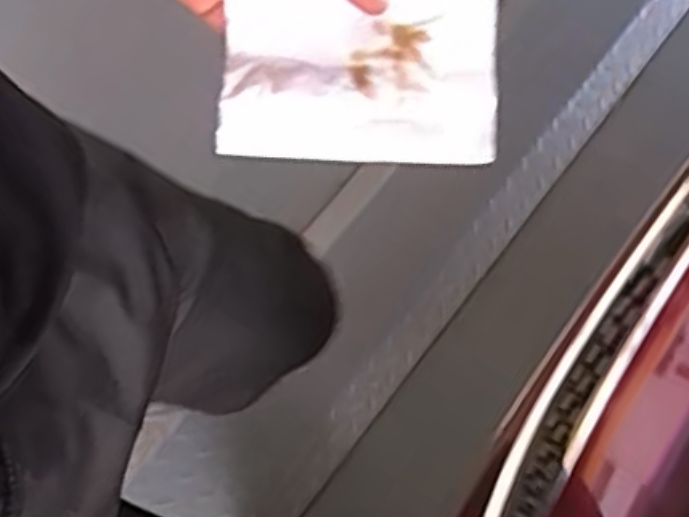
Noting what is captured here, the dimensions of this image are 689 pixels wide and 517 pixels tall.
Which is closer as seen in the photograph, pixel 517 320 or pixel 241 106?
pixel 241 106

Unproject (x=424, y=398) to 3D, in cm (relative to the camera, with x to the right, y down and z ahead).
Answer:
(12.8, 21.4, 138.9)

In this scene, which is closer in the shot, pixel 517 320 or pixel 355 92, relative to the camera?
pixel 355 92

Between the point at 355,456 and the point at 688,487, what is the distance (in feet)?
2.910

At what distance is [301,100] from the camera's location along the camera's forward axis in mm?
430

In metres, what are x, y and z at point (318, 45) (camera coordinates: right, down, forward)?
(-0.010, -0.102, 0.438)

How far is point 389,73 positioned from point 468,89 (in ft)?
0.125

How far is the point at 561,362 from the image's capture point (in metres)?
0.725

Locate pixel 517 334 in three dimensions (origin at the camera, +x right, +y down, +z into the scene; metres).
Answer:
(0.275, 0.118, 1.398)

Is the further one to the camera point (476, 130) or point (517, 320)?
point (517, 320)

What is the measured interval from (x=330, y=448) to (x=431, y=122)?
0.979 meters

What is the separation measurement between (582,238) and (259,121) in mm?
1133

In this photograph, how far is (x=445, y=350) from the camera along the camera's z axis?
4.567 feet

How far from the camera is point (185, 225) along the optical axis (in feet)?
2.086

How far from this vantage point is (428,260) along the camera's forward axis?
138.9 centimetres

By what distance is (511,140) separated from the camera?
142.8cm

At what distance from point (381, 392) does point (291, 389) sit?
0.470 feet

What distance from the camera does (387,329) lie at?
1381 mm

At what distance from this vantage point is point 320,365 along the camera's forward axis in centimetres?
134.9

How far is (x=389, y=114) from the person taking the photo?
427 millimetres

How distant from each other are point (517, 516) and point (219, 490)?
712mm
